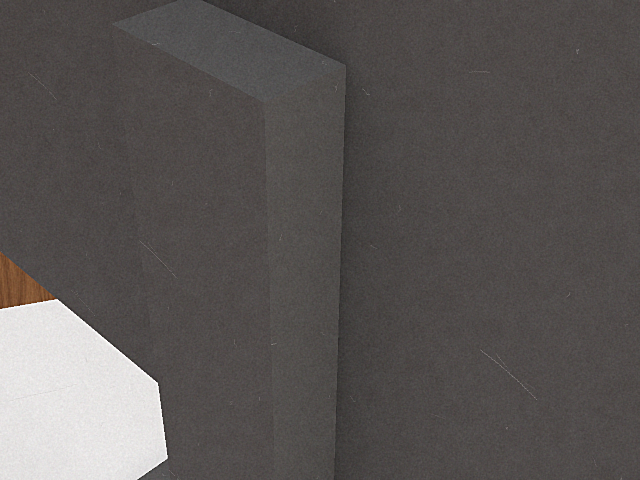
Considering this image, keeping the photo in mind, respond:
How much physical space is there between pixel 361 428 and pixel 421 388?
0.037m

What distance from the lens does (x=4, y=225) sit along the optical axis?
421 mm

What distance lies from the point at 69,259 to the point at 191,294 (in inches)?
5.47

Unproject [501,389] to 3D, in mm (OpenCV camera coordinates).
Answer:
(43, 36, 226)

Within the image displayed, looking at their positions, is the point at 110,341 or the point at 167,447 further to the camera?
the point at 110,341

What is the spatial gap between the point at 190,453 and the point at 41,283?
0.144 m

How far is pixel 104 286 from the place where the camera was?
14.58 inches

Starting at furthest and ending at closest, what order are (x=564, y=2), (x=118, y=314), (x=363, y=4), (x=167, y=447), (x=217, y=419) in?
(x=118, y=314), (x=167, y=447), (x=217, y=419), (x=363, y=4), (x=564, y=2)

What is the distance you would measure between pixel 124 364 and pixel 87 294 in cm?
15.6

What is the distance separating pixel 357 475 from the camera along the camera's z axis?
293 millimetres

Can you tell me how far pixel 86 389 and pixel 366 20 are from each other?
364 mm

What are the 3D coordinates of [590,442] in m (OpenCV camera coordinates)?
(0.060, 0.045, 0.212)

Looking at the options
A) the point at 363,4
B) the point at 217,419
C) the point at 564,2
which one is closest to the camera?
the point at 564,2

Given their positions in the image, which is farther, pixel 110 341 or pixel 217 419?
pixel 110 341

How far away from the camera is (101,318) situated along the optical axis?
38.6cm

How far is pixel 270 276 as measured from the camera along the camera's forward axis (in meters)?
0.229

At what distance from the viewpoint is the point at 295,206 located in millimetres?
224

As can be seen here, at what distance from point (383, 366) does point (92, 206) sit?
14.2cm

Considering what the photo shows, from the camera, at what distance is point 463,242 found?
0.703 ft

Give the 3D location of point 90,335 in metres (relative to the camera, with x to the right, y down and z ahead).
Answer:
(-0.133, 0.055, 0.553)

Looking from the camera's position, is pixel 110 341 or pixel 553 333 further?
pixel 110 341

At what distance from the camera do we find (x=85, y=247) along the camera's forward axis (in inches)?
14.46

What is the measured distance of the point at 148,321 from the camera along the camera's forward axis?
35.5 cm
